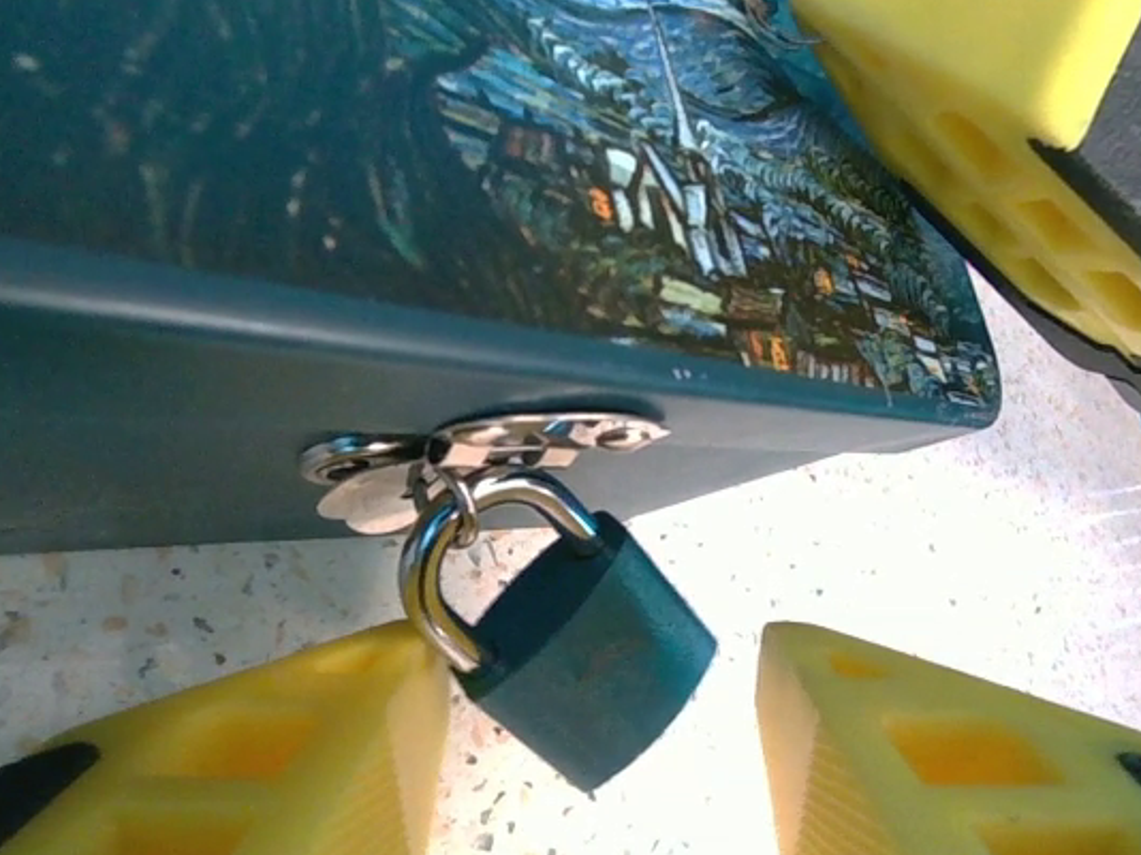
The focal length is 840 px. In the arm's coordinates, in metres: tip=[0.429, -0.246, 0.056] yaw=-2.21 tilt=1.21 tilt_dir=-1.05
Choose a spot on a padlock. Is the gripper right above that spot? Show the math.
Padlock: at (588, 650)
Where the gripper would land: (603, 665)
Offset right in the picture: about -0.008 m
Offset up in the picture: about -0.001 m
Picture right, in the arm's axes = (cos(yaw), sin(yaw)) = (cos(-2.21), sin(-2.21)) = (-0.597, -0.803)
Picture up, in the arm's axes = (-sin(yaw), cos(yaw)) = (0.803, -0.597)
Move = offset right * picture right + offset up * picture up = -0.008 * (-0.597, -0.803) + (-0.001) * (0.803, -0.597) = (0.004, 0.007) m
New position = tip + move = (0.429, -0.246) + (0.004, 0.007) = (0.433, -0.239) m
Distance to move = sqrt(0.004^2 + 0.007^2) = 0.008 m
Lined up (within 0.02 m)? 0.008 < 0.02, so yes
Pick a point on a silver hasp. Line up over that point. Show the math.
Silver hasp: at (528, 437)
Where the gripper would land: (603, 665)
Offset right in the picture: about -0.028 m
Offset up in the picture: about 0.012 m
Picture right, in the arm's axes = (cos(yaw), sin(yaw)) = (cos(-2.21), sin(-2.21)) = (-0.597, -0.803)
Picture up, in the arm's axes = (-sin(yaw), cos(yaw)) = (0.803, -0.597)
Move = offset right * picture right + offset up * picture up = -0.028 * (-0.597, -0.803) + 0.012 * (0.803, -0.597) = (0.026, 0.015) m
New position = tip + move = (0.429, -0.246) + (0.026, 0.015) = (0.455, -0.231) m
Distance to move = sqrt(0.026^2 + 0.015^2) = 0.030 m
Lined up already (within 0.02 m)? 0.030 >= 0.02, so no
